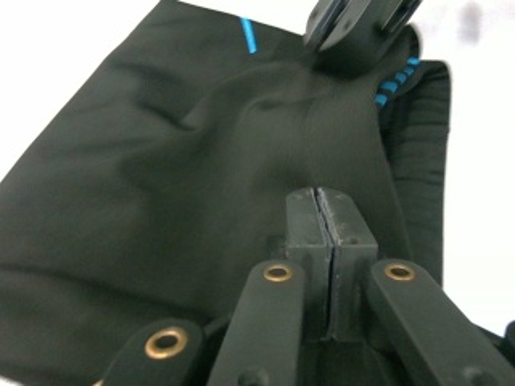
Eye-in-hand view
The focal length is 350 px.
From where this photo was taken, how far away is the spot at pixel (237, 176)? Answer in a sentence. The distance between the lens and the spot at pixel (237, 176) is 0.153 m.
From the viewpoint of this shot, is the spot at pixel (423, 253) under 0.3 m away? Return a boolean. True
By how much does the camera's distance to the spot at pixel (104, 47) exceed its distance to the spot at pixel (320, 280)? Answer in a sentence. With the spot at pixel (320, 280) set to zero depth, the spot at pixel (104, 47) sits at 0.142 m.
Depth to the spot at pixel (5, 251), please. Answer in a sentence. In camera coordinates, the spot at pixel (5, 251) has a depth of 0.127 m.
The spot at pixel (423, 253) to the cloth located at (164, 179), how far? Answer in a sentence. The 3D distance between the spot at pixel (423, 253) and the cloth located at (164, 179) comes to 0.116 m.
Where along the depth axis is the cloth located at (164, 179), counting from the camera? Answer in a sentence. The cloth located at (164, 179) sits 0.148 m from the camera.
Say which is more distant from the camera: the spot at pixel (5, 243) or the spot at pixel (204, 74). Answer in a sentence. Measured from the camera, the farther of the spot at pixel (5, 243) and the spot at pixel (204, 74) is the spot at pixel (204, 74).
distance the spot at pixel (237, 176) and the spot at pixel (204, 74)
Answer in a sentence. The straight-line distance between the spot at pixel (237, 176) and the spot at pixel (204, 74) is 0.063 m.
